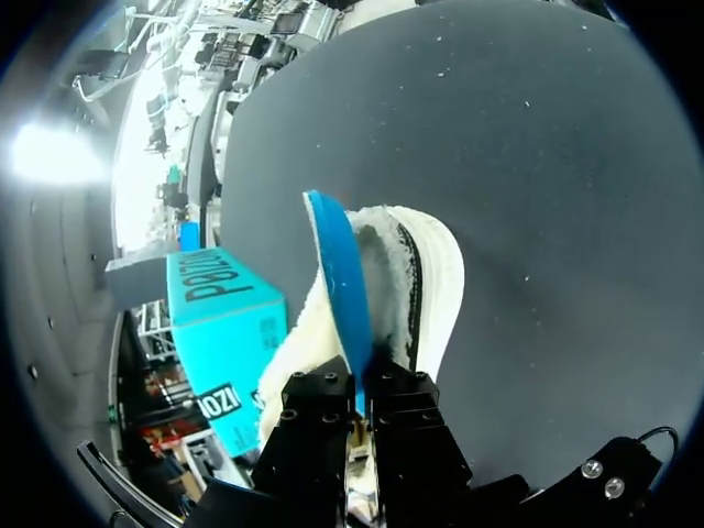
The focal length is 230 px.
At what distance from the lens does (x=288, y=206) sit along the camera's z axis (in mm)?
263

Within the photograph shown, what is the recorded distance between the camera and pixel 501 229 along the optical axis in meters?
0.113

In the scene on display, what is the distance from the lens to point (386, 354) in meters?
0.115

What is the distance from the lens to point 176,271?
33.4cm

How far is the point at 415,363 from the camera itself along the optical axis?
0.383 feet

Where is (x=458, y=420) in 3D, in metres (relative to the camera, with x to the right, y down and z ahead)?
(0.078, 0.119, 0.145)

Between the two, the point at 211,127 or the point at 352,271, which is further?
the point at 211,127

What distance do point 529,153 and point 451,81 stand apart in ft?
0.242

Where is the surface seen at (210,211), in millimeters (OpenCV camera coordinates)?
(-781, -311, 1012)

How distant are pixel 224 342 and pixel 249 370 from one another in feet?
0.195

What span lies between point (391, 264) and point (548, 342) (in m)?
0.107

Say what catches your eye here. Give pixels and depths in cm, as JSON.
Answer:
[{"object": "black table", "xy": [527, 165], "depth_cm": 9.4}, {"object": "blue insole", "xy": [333, 275], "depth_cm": 9.6}, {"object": "white shoe", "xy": [424, 282], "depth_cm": 11.7}]

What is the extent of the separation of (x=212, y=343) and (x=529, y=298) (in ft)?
0.991

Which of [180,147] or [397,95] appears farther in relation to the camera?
[180,147]

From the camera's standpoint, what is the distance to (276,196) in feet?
0.929

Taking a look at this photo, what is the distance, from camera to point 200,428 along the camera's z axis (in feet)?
4.748

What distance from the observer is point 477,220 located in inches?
4.82

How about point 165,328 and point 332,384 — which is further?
point 165,328
